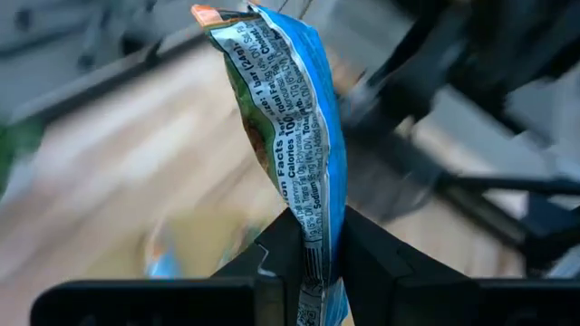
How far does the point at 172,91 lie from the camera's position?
47.6cm

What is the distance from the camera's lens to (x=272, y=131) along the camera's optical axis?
80 millimetres

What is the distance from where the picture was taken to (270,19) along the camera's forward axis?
73 mm

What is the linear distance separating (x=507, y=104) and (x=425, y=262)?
789 millimetres

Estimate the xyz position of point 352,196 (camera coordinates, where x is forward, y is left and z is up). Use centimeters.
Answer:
(46.2, -9.3, -4.8)

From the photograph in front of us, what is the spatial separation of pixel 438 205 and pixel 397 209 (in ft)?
0.42

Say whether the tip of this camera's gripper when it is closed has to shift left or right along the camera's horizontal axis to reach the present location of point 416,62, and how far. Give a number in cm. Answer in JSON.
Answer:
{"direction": "right", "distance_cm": 18.0}

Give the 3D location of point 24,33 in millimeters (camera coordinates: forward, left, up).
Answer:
(1418, 1304, 642)

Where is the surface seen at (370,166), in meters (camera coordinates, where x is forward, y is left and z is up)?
(0.496, -0.131, -0.001)

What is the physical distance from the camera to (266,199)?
42.7 cm

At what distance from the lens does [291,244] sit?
7.3cm

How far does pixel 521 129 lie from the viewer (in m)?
0.68

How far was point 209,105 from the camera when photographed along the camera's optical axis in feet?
1.59

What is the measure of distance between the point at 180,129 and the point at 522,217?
2.110 feet

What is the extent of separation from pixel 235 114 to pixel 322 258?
437 millimetres

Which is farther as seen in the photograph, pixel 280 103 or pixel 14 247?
pixel 14 247

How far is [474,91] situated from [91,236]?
787 millimetres

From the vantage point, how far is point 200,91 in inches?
19.50

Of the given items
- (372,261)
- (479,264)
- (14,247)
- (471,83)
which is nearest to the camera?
(372,261)

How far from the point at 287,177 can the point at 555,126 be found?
2.938 feet

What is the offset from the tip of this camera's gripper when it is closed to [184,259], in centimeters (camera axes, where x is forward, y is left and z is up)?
(23.7, 13.8, -9.2)

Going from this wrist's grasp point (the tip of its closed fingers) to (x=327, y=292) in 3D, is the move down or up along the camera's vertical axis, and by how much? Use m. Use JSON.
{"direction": "down", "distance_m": 0.019}

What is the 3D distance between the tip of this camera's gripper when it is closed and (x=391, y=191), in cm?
40.3

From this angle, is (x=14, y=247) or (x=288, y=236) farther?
(x=14, y=247)

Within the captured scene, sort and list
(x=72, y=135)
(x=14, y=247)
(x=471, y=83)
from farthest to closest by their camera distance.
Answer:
(x=471, y=83) → (x=72, y=135) → (x=14, y=247)

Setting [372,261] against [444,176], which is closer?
[372,261]

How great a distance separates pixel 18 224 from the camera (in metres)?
0.32
